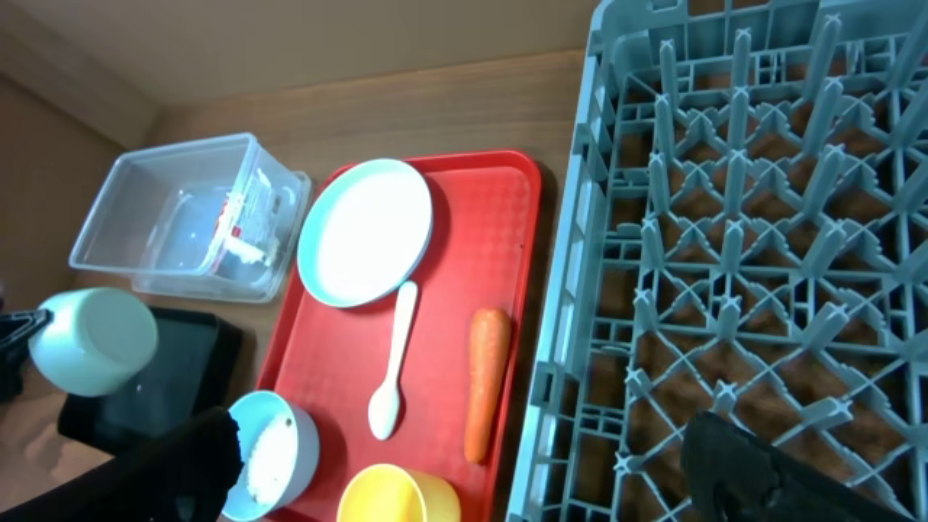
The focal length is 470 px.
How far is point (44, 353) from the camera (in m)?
0.443
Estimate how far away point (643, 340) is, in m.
0.372
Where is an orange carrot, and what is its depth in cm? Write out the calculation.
Location: (490, 331)
Endpoints: (483, 457), (491, 310)
Apparent span = sqrt((491 - 483)^2 + (457 - 310)^2) = 147 px
True span: about 12.3 cm
Depth = focal length * true span / apparent span = 470 * 12.3 / 147 = 39.3 cm
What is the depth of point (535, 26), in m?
0.511
